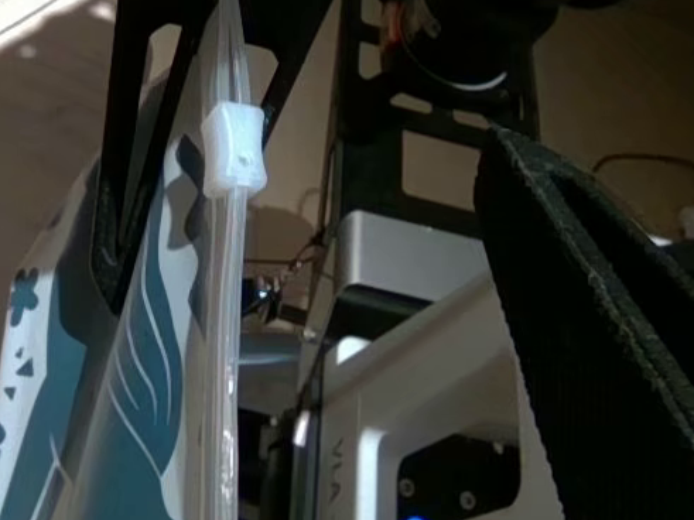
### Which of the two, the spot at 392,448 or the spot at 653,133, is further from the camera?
The spot at 653,133.

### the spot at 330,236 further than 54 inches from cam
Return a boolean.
False

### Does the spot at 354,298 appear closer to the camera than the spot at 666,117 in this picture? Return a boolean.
True

